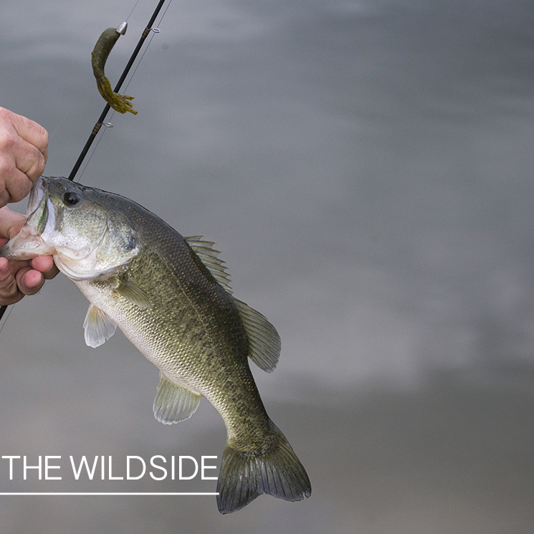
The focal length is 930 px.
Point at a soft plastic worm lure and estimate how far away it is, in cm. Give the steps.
Position in the image: (99, 70)
Endpoints: (103, 31), (115, 111)
Size in the image = √((115 − 103)² + (111 − 31)²) = 81 px
True size ≈ 7.5 cm
Depth = focal length × true size / size in the image = 930 × 7.5 / 81 = 86.1 cm
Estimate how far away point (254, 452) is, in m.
0.764
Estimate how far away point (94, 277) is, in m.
0.756
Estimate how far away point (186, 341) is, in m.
0.762
